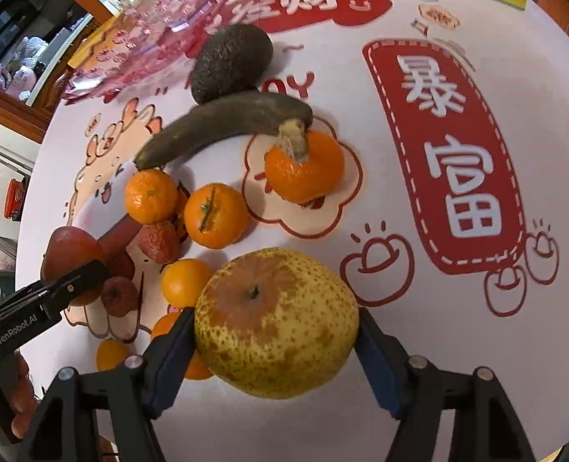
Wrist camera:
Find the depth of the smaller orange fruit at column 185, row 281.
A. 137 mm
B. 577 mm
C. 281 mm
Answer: A
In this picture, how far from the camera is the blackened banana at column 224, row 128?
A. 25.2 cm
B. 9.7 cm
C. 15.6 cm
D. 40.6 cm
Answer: C
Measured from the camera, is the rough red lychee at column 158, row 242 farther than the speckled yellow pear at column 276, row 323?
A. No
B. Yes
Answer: B
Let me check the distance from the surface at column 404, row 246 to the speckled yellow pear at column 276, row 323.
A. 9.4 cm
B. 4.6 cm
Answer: A
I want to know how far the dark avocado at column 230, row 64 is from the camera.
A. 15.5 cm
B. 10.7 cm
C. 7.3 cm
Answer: A
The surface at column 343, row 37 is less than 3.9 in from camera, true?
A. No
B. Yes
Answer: A
